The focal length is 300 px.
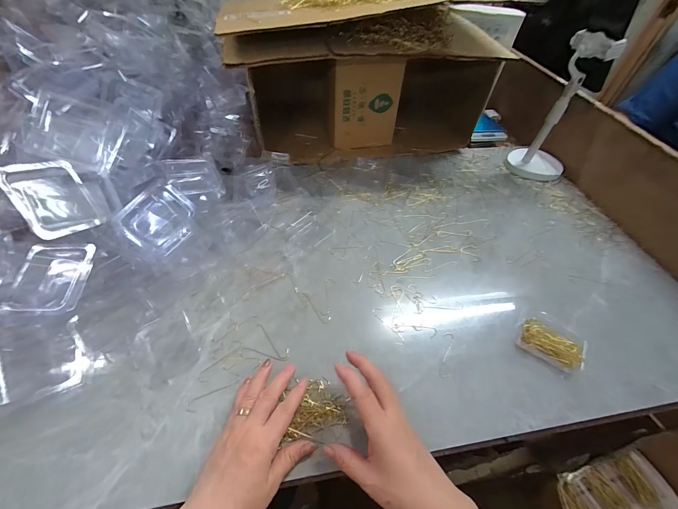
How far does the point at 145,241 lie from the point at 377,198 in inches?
16.40

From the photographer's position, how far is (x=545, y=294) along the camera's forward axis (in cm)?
47.9

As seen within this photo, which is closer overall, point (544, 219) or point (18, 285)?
point (18, 285)

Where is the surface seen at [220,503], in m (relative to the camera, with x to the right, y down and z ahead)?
(-0.103, 0.215, 0.258)

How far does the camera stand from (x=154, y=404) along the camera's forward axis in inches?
13.58

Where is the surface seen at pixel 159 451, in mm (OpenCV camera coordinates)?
(-191, 210, 317)

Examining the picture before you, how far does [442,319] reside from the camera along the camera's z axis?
17.16 inches

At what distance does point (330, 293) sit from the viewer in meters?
0.456

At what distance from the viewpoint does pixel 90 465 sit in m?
0.308

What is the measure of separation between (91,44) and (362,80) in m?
0.457

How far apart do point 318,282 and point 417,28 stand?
0.487 meters

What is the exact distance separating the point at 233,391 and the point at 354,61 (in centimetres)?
60.4

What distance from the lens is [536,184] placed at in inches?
27.35

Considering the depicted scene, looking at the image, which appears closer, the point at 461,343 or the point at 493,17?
the point at 461,343

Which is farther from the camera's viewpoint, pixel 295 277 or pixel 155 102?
pixel 155 102

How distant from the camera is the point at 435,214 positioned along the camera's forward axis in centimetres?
58.9

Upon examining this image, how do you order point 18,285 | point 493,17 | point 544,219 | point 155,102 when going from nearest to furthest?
point 18,285 → point 155,102 → point 544,219 → point 493,17

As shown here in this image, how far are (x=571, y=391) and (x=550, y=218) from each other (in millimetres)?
363

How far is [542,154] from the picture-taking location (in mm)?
718

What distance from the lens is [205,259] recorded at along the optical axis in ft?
1.586

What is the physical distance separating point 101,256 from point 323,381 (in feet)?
1.156

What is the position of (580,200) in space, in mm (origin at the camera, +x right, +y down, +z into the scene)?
(529, -117, 652)

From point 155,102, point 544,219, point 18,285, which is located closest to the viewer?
point 18,285
